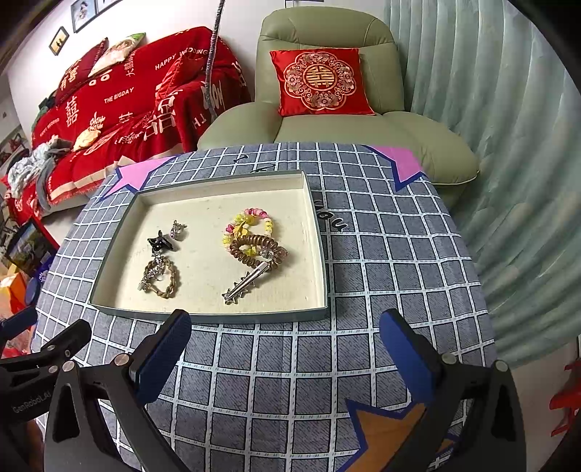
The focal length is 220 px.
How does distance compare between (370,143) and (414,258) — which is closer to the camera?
(414,258)

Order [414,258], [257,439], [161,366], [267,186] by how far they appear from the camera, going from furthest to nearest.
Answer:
1. [267,186]
2. [414,258]
3. [257,439]
4. [161,366]

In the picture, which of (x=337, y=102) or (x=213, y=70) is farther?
(x=213, y=70)

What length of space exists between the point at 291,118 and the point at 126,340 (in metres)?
0.890

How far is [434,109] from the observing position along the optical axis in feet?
2.413

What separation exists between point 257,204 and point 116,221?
27.7cm

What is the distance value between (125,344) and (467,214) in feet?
3.311

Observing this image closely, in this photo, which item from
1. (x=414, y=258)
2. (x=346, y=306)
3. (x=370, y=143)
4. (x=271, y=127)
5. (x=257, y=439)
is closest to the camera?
(x=257, y=439)

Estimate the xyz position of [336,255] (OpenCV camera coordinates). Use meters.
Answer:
(0.063, 0.008, 0.265)

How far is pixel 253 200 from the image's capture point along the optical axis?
327 millimetres

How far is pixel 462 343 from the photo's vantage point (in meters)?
0.184

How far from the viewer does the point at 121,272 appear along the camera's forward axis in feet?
0.852

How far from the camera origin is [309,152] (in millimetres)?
407

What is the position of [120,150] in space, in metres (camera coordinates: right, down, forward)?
(-0.799, -0.477, 0.789)

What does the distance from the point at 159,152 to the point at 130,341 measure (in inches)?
33.34

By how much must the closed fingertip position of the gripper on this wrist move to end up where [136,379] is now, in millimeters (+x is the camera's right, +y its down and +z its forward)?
(-52, 9, -75)

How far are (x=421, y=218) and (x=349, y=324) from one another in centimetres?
20.8

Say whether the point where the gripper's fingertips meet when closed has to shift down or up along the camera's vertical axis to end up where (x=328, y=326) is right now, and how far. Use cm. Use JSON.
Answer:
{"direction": "down", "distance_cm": 4.3}

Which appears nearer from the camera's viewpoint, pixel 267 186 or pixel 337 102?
pixel 267 186

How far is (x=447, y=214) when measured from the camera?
0.295 metres

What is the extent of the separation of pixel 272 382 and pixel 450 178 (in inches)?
29.47

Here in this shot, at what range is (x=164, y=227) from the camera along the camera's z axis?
30.4cm

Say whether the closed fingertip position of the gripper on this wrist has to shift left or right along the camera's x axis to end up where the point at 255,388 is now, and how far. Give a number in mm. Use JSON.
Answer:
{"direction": "left", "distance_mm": 29}

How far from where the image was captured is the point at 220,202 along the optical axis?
0.328 m

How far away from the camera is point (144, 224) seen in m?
0.312

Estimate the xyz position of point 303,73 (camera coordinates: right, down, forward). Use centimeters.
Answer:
(8.0, -73.2, 72.4)

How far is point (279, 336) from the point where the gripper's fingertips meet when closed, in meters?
0.098
